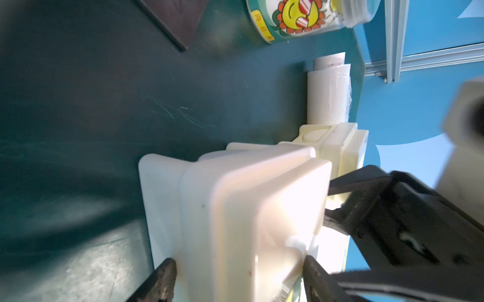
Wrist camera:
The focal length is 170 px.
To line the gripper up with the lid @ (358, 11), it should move 7.8 cm right and 12.0 cm up.
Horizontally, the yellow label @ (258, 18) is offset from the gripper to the right.
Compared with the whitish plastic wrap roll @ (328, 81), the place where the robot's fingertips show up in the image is lower.
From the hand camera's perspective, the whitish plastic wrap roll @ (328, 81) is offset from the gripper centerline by 7.7 cm up.
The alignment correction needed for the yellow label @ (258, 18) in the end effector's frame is 1.6 cm right and 12.5 cm up.
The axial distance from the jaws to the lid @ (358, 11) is 7.8 cm.
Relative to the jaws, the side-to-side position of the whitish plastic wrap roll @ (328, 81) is 11.4 cm right.
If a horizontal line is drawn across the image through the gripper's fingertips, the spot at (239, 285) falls below it.
